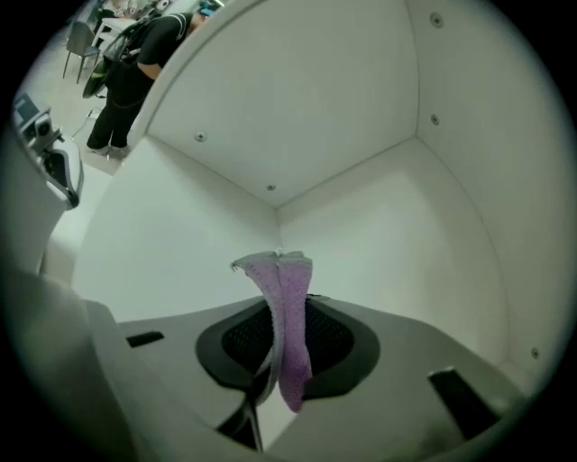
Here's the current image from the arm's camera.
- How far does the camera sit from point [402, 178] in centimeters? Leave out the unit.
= 16.4
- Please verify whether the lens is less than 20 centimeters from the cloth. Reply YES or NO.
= YES
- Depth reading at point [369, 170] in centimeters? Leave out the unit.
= 19.7
